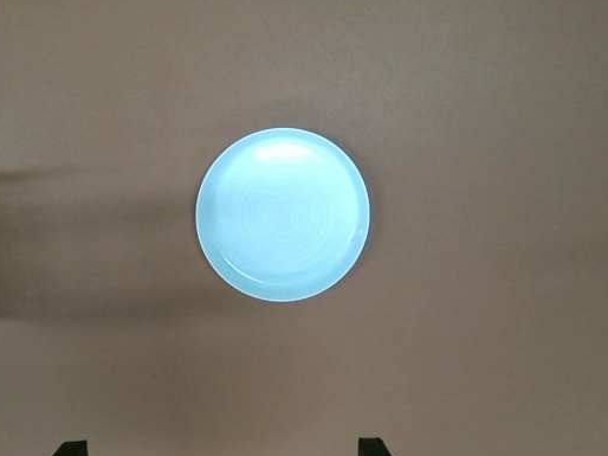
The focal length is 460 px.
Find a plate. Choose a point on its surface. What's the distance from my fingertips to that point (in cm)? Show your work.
Where the fingertips would meet: at (223, 448), depth ≈ 16.4 cm
Plate: at (283, 214), depth ≈ 50.4 cm
Ahead = object depth - fingertip depth = 50.4 - 16.4 = 34.0 cm
Right of the fingertips ≈ 4.3 cm
Down from the fingertips ≈ -13.3 cm
Total distance = √(ahead² + right² + down²) = √(34.0² + 4.3² + (-13.3)²) = 36.8 cm
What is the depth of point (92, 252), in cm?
52.4
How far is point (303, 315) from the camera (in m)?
0.538
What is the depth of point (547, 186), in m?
0.489
